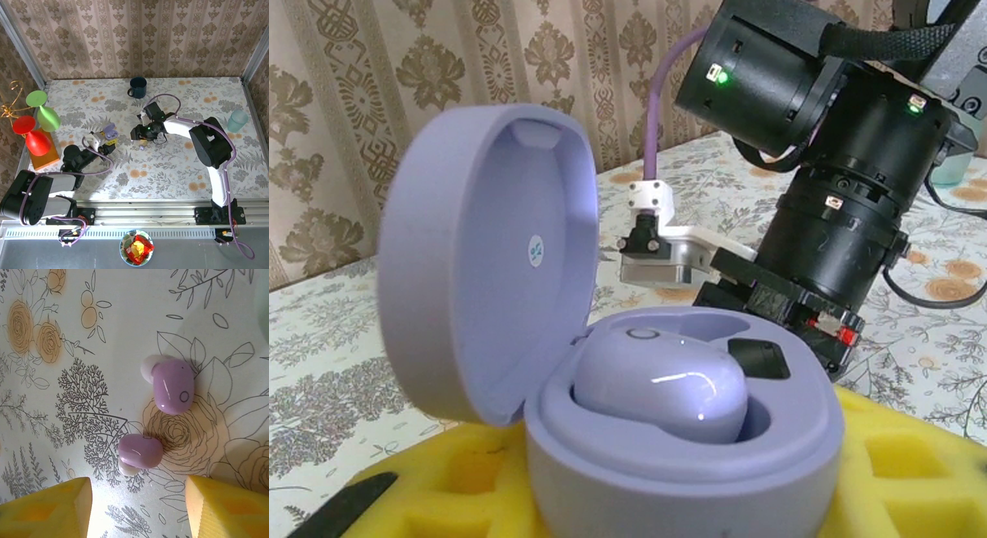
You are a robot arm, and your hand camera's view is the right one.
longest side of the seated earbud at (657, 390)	2.1 centimeters.
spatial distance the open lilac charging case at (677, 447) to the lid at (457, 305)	2.5 centimeters.
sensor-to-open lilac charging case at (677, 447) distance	4.9 centimeters.
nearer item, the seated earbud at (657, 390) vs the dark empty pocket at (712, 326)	The seated earbud.
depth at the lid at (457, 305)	4.7 centimeters.
